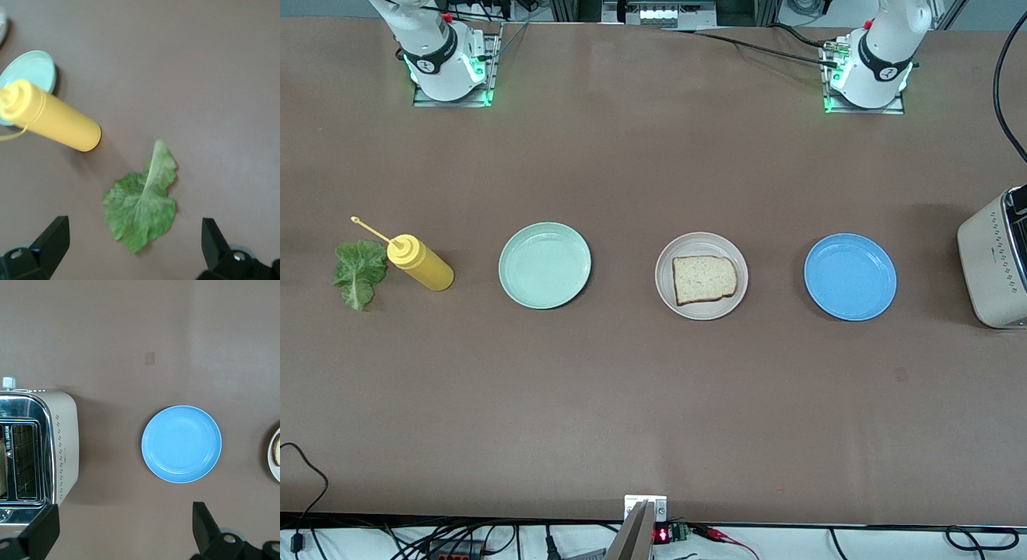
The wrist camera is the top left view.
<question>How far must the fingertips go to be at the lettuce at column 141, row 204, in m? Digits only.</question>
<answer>0.186</answer>
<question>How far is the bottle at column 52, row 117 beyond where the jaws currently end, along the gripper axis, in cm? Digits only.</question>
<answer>17.5</answer>
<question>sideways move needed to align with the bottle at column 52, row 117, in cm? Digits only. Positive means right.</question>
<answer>-13.4</answer>
